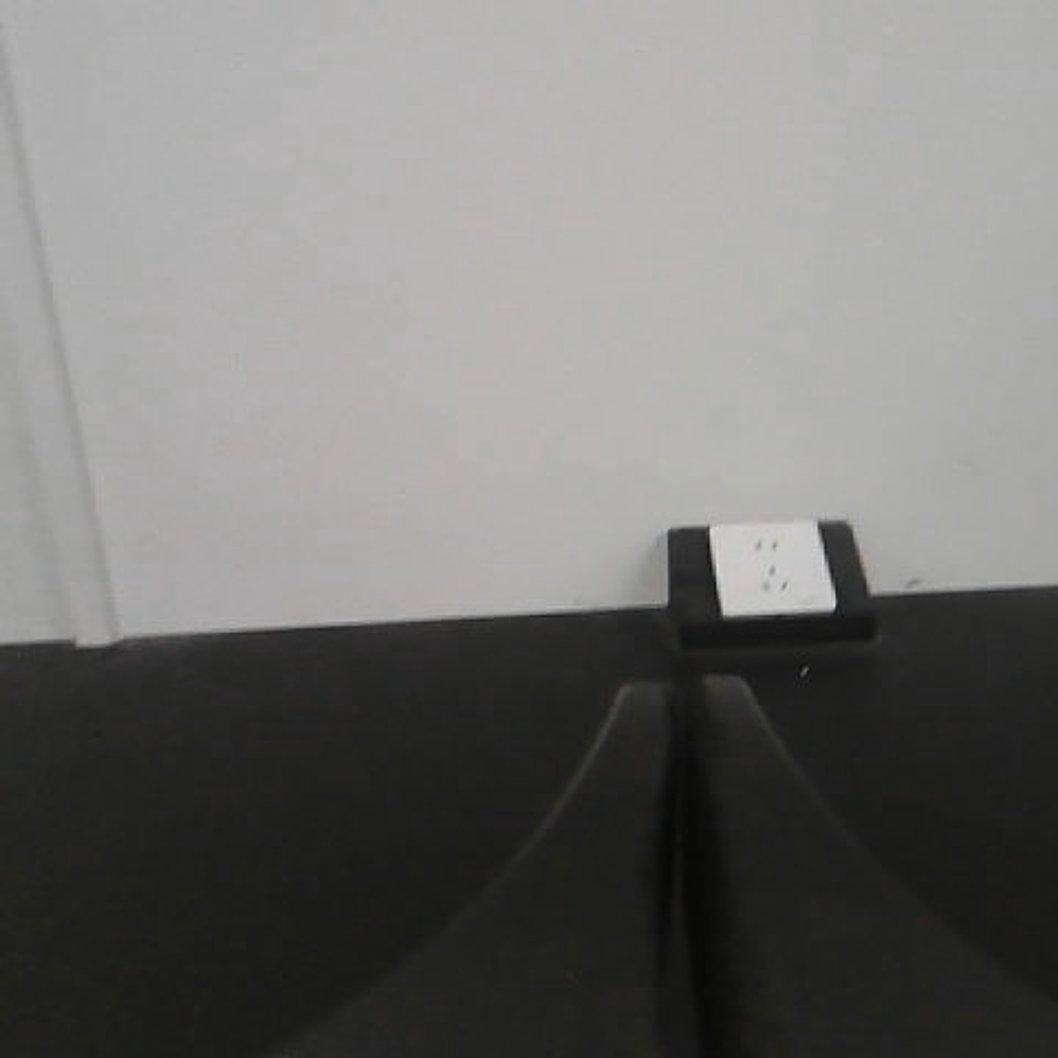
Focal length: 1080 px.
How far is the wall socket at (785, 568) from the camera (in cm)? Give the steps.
Actual size ~ 8.7 cm
Edges: (715, 572), (827, 566)
Apparent size = sqrt((827 - 715)**2 + (572 - 566)**2) = 112 px
Distance from the camera = focal length * actual size / apparent size = 1080 * 8.7 / 112 = 83.9 cm
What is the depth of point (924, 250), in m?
0.81
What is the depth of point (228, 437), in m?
0.80
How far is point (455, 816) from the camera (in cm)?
61.0
